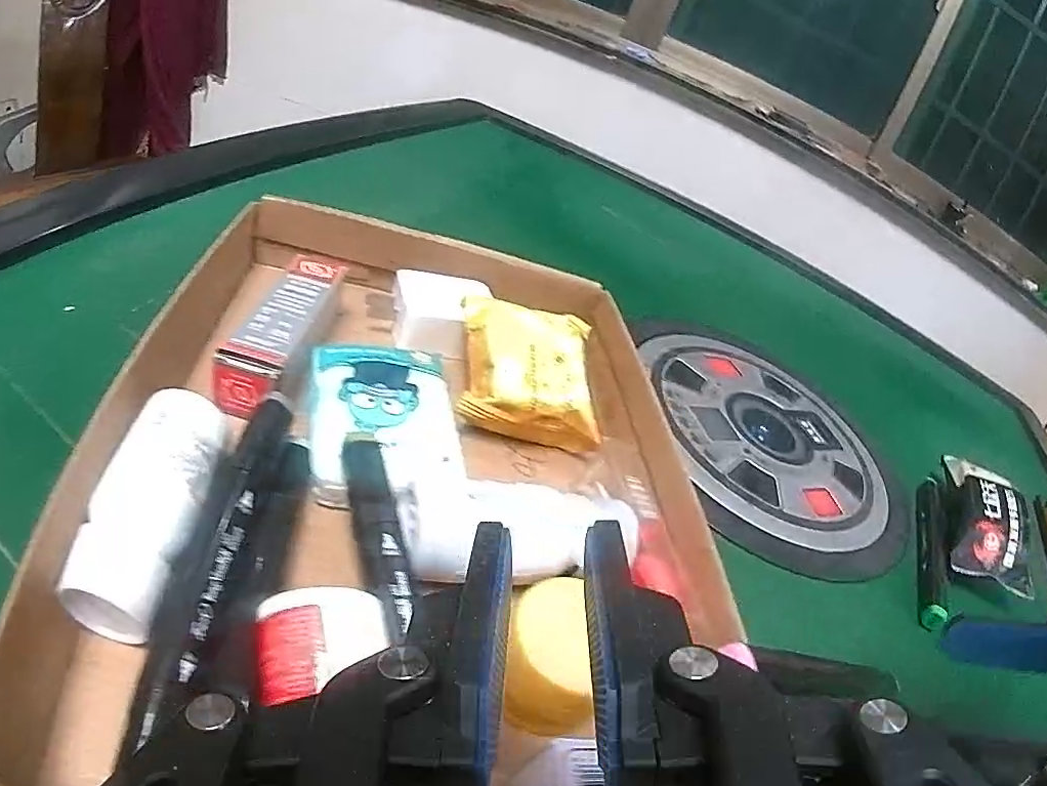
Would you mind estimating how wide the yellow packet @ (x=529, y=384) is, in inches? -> Measured across, the yellow packet @ (x=529, y=384) comes to 2.0in.
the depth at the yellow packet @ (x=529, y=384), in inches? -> Along the camera's viewing axis, the yellow packet @ (x=529, y=384) is 10.0in out.
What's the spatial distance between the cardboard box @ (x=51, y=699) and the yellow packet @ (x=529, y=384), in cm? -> Going straight from the cardboard box @ (x=51, y=699) to the yellow packet @ (x=529, y=384) covers 20.5cm.
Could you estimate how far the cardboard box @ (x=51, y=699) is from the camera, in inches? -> The camera is separated from the cardboard box @ (x=51, y=699) by 4.3in.
